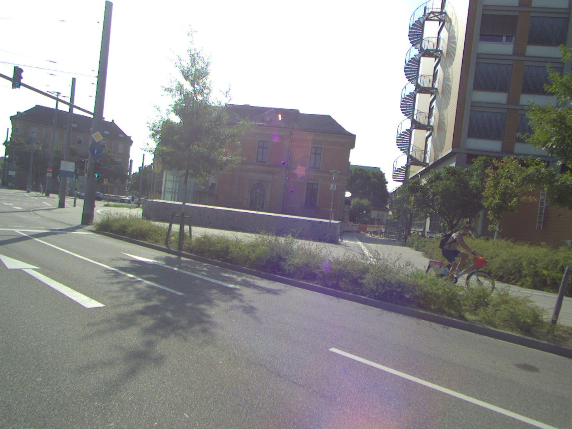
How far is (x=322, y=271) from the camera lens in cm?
855

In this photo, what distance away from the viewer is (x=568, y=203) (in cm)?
598

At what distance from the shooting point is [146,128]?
12.4 metres

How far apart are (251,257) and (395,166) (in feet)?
97.0

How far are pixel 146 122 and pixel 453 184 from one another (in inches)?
774

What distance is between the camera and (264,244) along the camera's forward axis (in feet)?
34.7

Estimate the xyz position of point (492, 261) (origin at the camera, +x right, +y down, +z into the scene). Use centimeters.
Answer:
(772, 170, 1289)

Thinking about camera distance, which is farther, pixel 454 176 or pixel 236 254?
pixel 454 176

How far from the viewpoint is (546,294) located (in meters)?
10.2

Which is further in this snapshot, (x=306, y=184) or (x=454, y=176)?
(x=306, y=184)

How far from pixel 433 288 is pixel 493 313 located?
1111mm

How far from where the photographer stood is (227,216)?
24007mm

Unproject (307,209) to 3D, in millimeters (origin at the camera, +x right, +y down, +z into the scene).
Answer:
(2558, -578, 40957)

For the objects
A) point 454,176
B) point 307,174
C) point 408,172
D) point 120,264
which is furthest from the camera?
point 307,174

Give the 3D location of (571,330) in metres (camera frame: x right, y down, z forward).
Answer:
(5.40, 2.10, 6.42)

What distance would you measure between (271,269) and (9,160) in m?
86.8

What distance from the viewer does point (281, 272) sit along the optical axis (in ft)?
30.6

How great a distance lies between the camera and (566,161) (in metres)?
6.11

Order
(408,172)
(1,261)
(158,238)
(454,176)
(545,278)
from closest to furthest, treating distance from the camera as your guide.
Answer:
1. (1,261)
2. (545,278)
3. (158,238)
4. (454,176)
5. (408,172)

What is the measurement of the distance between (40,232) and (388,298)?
12.4 meters

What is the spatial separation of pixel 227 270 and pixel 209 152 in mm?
4105

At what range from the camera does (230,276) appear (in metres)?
8.66

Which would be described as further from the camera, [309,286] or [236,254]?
[236,254]
